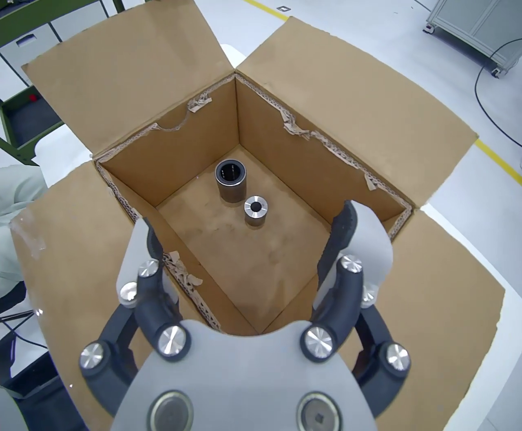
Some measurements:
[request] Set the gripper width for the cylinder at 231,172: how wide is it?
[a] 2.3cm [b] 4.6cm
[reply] b
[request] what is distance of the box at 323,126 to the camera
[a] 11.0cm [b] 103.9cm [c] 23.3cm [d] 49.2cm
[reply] c
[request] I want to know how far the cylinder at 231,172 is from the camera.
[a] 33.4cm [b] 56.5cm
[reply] a
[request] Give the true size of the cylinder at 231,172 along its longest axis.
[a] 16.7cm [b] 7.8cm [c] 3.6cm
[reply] b
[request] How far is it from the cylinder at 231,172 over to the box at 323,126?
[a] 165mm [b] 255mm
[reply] a
